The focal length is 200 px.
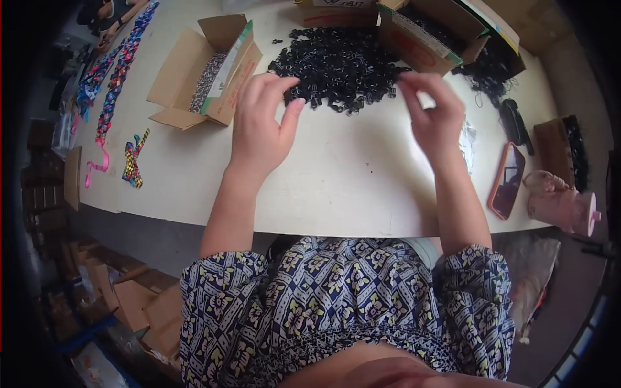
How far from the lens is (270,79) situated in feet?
0.62

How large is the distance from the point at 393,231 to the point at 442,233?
0.09 metres

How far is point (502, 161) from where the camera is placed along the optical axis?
28.5cm

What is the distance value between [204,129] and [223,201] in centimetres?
21.3

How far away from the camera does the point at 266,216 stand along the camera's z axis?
0.34m

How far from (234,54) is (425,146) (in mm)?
308

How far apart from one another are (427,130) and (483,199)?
0.808 ft

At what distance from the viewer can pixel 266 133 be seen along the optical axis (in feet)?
0.64

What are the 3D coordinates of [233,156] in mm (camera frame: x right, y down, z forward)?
(-103, -47, 221)

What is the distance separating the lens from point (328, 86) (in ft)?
1.00

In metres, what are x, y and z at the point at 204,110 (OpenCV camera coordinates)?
(-0.166, -0.124, 0.237)

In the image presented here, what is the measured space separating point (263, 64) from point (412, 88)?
294 millimetres

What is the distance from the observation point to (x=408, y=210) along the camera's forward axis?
0.32 metres

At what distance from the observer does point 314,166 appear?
0.33 meters

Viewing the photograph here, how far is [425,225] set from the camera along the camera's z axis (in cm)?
31.8

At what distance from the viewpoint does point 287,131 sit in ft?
0.71

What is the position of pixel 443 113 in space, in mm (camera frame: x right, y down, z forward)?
(132, -88, 169)
